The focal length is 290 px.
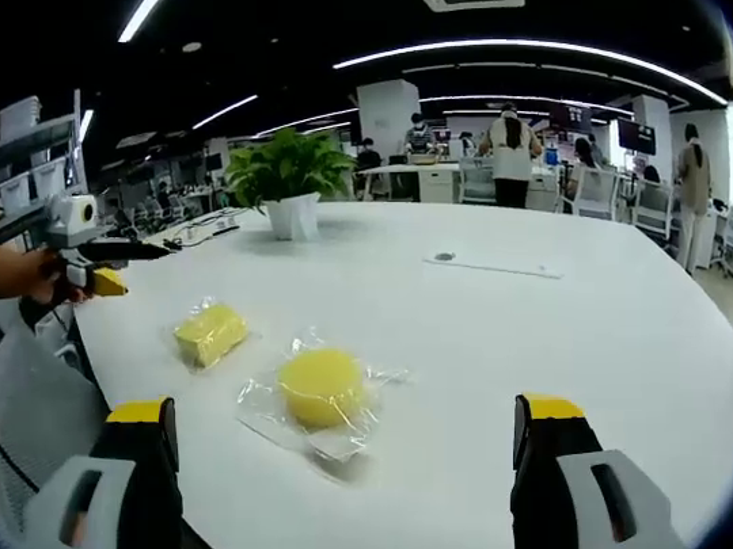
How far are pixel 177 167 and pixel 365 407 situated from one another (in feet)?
21.09

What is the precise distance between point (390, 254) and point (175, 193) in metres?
5.94

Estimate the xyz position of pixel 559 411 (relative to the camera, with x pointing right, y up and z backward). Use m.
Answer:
(0.072, -0.049, -0.078)

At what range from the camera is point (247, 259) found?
0.71m

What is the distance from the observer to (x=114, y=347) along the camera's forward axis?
0.35 metres

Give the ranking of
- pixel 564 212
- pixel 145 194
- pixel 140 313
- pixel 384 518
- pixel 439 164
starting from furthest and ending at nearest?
pixel 145 194 > pixel 439 164 > pixel 564 212 > pixel 140 313 > pixel 384 518

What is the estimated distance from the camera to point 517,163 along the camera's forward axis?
220.2cm

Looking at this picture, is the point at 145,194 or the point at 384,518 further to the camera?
the point at 145,194

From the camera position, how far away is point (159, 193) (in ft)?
15.18

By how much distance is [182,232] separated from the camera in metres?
1.21

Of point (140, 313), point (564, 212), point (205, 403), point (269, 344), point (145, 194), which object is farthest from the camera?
point (145, 194)

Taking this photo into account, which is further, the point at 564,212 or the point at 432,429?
the point at 564,212

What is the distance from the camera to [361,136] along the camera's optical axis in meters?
5.11

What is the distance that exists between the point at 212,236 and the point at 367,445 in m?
1.05

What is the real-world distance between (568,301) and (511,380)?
21.6 centimetres

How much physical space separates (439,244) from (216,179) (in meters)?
5.50

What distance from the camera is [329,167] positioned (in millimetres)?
757

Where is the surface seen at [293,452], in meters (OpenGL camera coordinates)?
(-0.062, -0.158, -0.212)

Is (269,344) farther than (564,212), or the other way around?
(564,212)

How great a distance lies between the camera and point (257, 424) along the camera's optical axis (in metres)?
0.24

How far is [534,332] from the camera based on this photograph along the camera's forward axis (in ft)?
1.07

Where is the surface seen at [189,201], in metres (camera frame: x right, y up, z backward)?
(-3.448, 1.457, -4.709)

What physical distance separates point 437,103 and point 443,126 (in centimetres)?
52.6
